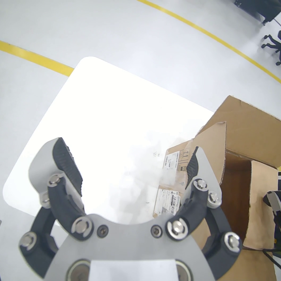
Distance between the surface at x=204, y=142 and the surface at x=147, y=195 please
Use inches. Tell me briefly.
=> Approximately 10.4 in.
Less than 7 in between the lens and the surface at x=147, y=195?
=> no
Estimate depth: the surface at x=130, y=80. Use inches. Tell me briefly.
=> Approximately 20.2 in.
The surface at x=230, y=50 nearer to the lens than the surface at x=139, y=140?
=> no
